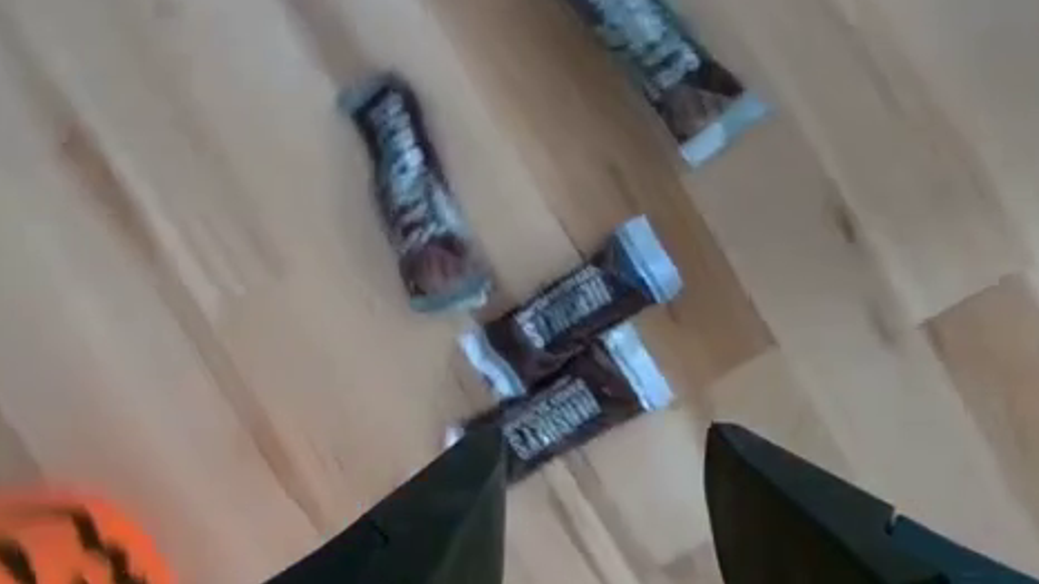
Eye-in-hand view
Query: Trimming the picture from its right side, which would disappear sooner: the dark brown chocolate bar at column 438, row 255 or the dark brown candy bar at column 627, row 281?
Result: the dark brown candy bar
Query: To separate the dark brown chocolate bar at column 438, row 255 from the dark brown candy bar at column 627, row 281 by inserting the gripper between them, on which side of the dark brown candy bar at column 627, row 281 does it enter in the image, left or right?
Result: left
